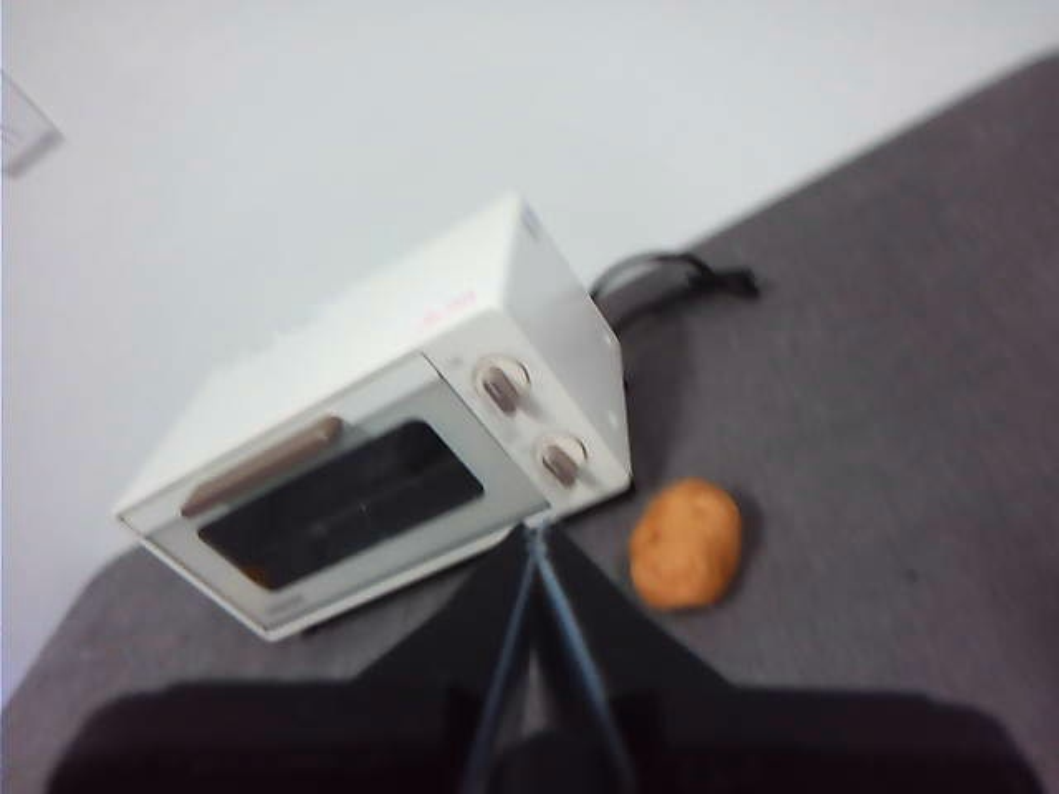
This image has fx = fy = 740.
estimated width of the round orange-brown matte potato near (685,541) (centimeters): 6.6
